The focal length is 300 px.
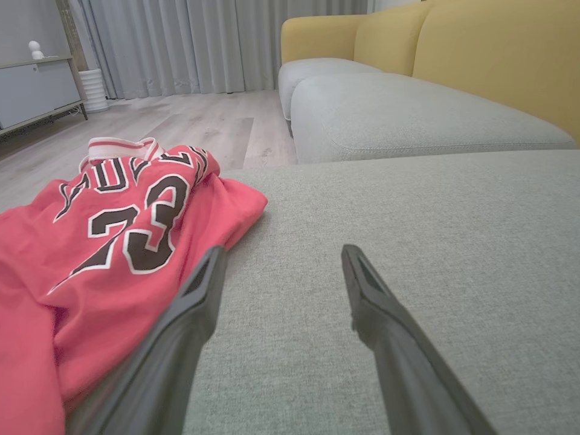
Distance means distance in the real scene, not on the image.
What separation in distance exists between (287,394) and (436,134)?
61.3cm

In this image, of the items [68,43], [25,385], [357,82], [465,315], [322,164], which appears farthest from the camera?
[68,43]

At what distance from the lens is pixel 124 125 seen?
2.217m

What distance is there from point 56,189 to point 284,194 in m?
0.207

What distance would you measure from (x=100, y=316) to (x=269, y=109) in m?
2.571

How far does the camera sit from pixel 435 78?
1300mm

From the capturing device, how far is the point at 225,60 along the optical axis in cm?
325.3

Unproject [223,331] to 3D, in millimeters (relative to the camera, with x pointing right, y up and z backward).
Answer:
(-40, -69, -173)

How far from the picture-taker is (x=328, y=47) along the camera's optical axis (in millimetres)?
2509

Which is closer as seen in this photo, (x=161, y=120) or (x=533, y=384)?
(x=533, y=384)

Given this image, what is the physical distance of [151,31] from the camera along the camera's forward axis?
10.063 ft

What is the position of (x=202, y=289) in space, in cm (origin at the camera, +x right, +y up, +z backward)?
(-2.5, -2.0, -8.2)

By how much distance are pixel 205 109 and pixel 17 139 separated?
139.7 cm

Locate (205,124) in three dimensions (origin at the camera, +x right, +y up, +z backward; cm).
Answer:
(-61.8, 67.9, -216.4)

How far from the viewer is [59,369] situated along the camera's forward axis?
0.136 metres

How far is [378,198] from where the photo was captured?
0.299 m

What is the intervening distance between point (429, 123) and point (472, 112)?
0.142m

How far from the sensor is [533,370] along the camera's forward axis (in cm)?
14.8

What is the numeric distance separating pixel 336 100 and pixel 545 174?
0.645 m

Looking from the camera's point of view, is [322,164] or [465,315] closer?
[465,315]

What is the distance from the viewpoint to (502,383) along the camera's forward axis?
14.4 centimetres

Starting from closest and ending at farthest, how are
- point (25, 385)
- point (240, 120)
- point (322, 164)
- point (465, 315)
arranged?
point (25, 385) < point (465, 315) < point (322, 164) < point (240, 120)

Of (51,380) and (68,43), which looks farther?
(68,43)
